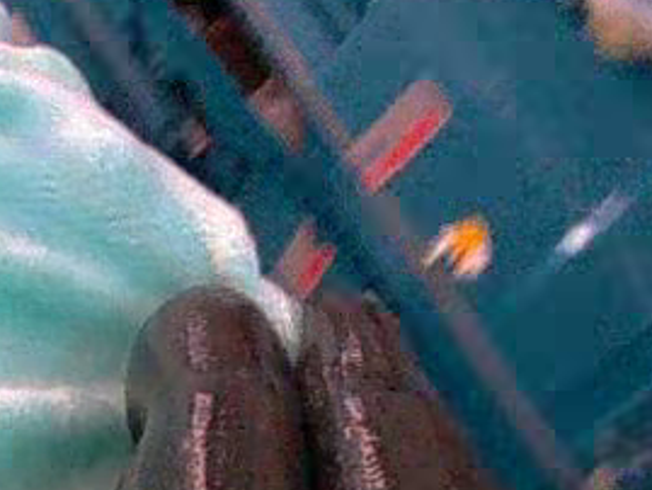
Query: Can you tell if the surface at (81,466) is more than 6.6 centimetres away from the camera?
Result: Yes.
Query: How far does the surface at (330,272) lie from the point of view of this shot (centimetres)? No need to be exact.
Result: About 43 centimetres.
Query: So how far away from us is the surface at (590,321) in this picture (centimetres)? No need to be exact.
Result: About 35 centimetres.
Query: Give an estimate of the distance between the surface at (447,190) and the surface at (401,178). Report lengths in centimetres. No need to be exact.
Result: About 2 centimetres.
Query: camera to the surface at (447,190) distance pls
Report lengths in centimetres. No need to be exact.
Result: About 40 centimetres.
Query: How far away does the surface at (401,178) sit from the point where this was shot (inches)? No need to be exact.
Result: About 16 inches.
